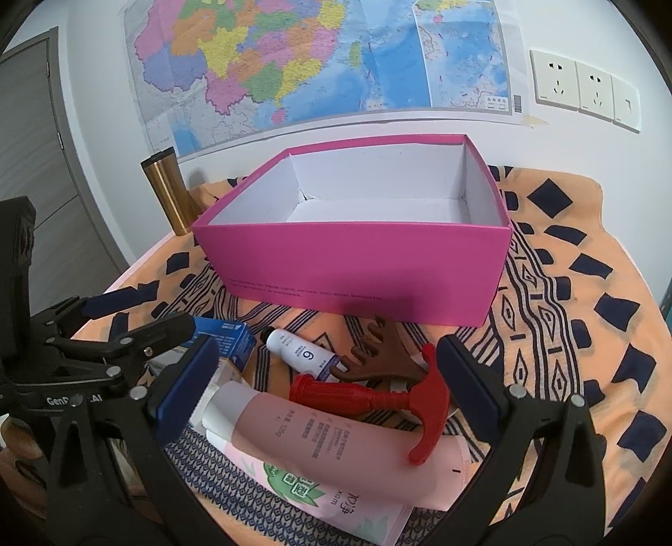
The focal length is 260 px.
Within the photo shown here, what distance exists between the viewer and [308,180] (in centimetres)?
43.1

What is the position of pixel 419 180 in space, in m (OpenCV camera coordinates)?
(0.142, -0.126, 0.361)

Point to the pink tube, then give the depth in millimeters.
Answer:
(336, 437), 120 millimeters

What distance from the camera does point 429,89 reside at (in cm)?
30.1

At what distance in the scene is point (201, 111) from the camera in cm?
47.2

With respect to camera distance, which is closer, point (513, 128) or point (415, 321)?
point (415, 321)

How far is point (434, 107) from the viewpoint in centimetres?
31.7

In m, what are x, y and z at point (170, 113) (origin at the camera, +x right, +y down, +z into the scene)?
(-0.407, -0.394, 0.503)

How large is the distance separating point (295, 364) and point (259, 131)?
0.449 metres

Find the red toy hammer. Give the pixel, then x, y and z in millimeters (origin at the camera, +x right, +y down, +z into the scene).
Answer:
(378,399), at (33, 85, 144)

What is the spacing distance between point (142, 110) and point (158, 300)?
2.058ft

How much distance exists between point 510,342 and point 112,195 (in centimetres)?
148.9

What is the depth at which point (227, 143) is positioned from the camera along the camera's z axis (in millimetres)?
507

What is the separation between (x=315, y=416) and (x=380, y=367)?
6.2 centimetres

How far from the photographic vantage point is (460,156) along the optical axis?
0.308 metres

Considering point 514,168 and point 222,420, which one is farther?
point 514,168

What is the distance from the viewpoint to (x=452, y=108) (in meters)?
0.304

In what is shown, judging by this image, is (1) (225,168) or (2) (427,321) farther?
(1) (225,168)

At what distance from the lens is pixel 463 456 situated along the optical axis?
0.111 m
